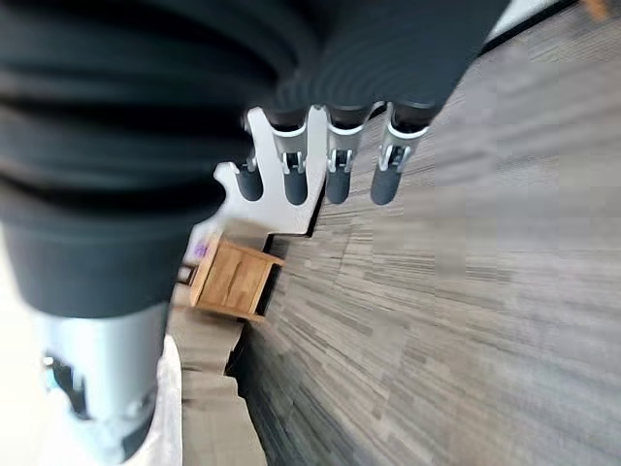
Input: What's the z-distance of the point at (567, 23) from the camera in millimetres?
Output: 722
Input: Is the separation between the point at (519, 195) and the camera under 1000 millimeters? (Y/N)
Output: Y.
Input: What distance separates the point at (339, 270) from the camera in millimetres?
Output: 1189
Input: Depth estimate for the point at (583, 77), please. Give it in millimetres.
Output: 650
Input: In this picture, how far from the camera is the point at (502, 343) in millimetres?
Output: 625
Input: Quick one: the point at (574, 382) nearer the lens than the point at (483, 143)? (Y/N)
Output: Y.
